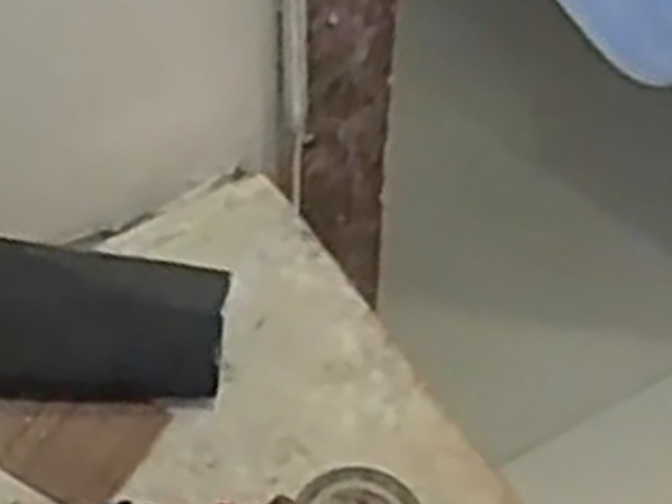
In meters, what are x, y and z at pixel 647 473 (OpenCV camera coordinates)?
(0.425, 0.305, 1.976)

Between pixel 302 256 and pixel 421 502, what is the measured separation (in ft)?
0.543

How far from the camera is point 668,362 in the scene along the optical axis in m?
2.031

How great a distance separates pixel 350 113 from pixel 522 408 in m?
1.242

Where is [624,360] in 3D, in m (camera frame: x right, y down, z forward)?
(0.403, 0.154, 2.035)

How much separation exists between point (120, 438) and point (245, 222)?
0.494 ft

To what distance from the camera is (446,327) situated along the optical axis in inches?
79.33

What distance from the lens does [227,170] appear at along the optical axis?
875 millimetres

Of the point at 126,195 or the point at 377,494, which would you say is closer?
the point at 377,494

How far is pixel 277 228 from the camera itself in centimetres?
80.4

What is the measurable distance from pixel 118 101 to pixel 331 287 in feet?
0.568

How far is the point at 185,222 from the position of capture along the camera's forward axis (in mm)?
810

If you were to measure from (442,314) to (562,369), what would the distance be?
0.625 feet

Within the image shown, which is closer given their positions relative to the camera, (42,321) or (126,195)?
(42,321)

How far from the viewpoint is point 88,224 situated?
0.862 meters

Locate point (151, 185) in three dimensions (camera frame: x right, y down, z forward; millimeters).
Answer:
(-112, -41, 863)

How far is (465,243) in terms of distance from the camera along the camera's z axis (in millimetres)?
1959

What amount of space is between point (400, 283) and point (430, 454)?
1257 millimetres

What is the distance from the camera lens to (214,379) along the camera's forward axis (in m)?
0.726

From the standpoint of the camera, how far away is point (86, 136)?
2.745 ft
